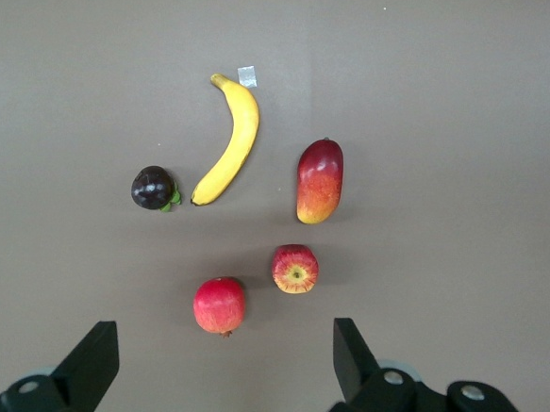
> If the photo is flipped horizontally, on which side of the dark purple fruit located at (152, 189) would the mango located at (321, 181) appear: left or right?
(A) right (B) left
(B)
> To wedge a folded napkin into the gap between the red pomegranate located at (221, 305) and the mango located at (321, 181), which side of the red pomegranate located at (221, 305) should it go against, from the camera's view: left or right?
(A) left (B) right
(B)
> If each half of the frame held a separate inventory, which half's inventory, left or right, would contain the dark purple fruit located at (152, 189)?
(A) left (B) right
(A)
